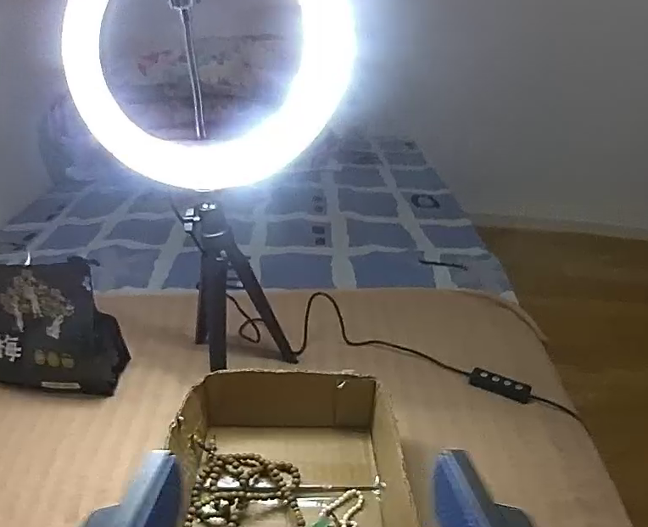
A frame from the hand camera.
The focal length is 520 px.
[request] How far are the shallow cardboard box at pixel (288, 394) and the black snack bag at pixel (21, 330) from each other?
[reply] 297 millimeters
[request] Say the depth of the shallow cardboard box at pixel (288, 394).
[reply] 454 millimeters
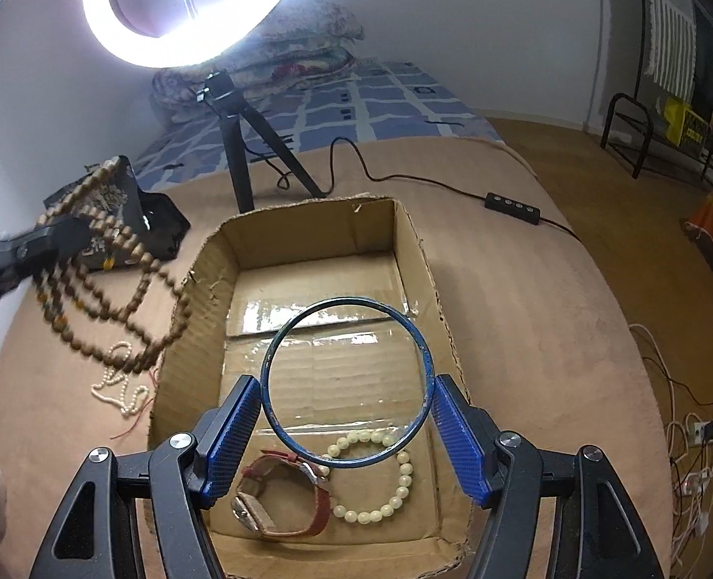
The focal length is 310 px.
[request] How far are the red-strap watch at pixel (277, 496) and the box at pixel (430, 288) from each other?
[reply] 164 millimeters
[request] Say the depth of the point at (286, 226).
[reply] 258 millimeters
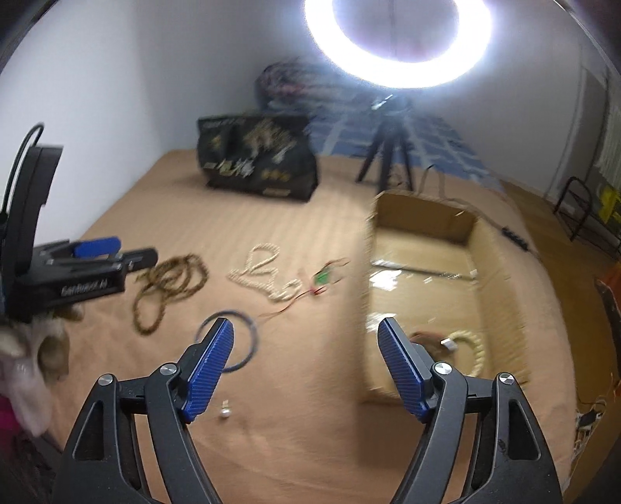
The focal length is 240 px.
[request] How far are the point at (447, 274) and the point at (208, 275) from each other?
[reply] 317 millimeters
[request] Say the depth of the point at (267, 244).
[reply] 330 millimeters
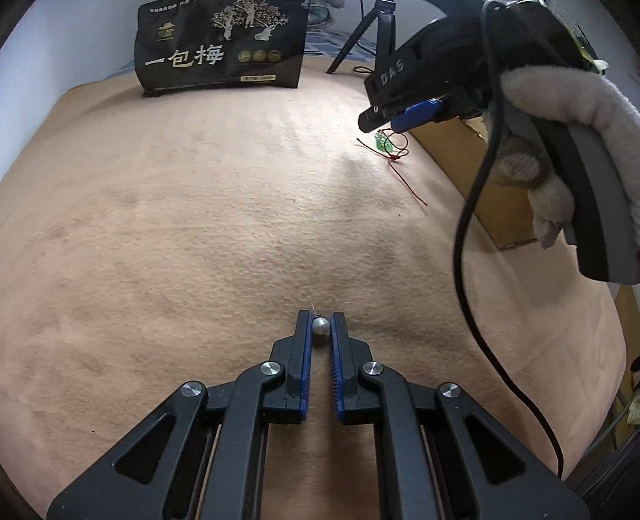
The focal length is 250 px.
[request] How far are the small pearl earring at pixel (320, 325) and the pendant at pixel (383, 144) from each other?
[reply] 192 millimeters
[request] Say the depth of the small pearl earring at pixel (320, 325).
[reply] 117 millimeters
